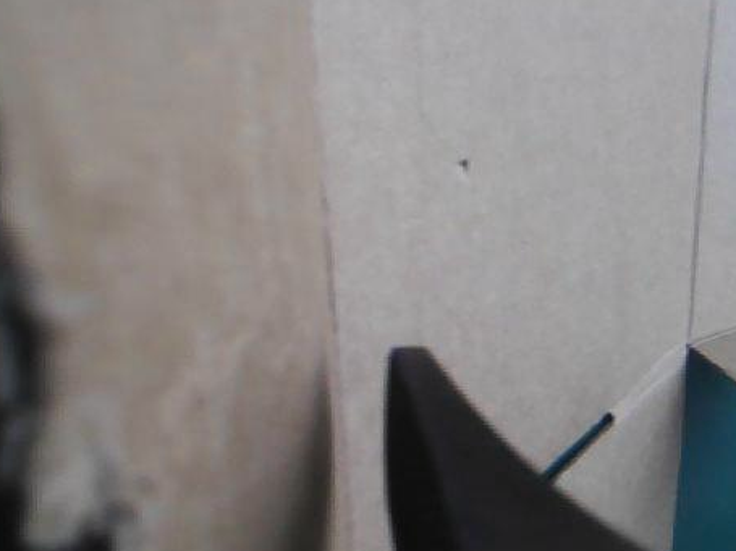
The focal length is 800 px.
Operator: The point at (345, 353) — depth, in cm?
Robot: 15.2cm, roughly.
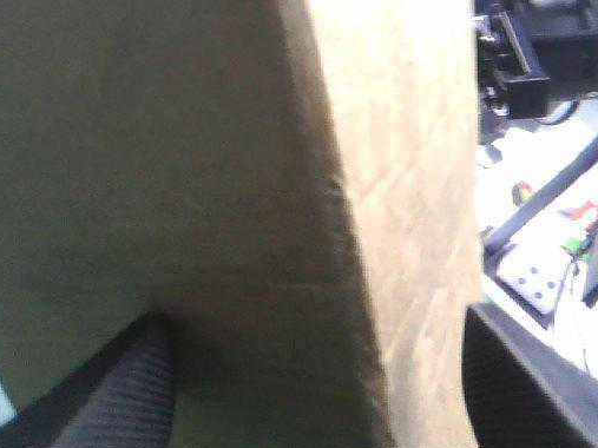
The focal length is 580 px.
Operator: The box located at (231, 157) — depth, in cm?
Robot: 9.6cm, roughly.
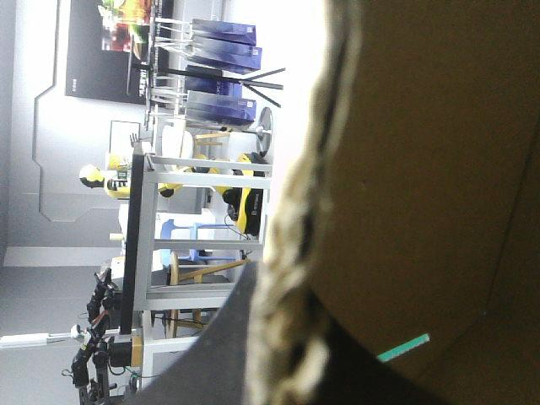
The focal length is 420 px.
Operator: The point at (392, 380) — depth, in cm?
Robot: 6.3cm, roughly.
